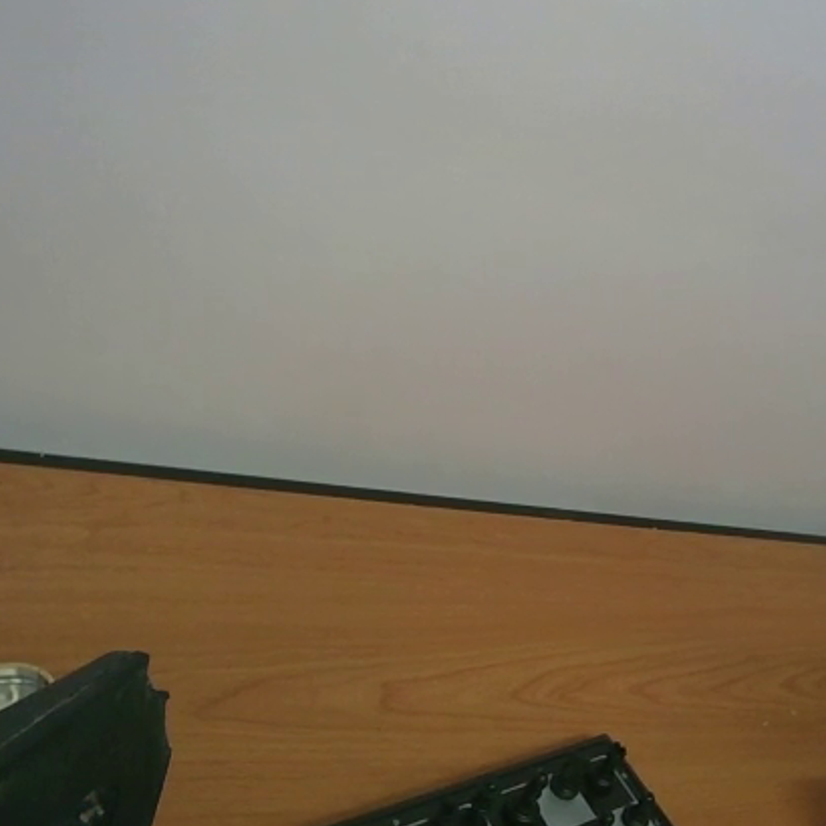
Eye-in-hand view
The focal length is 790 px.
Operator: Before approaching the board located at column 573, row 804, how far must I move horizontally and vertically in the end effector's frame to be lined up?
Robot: In the gripper frame, pointing the fingers straight at the board located at column 573, row 804 calls for a shift of 2.6 centimeters right and 31.2 centimeters down.
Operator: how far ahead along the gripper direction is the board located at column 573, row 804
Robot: In the gripper's forward direction, the gap from the tips to the board located at column 573, row 804 measures 24.0 centimeters.
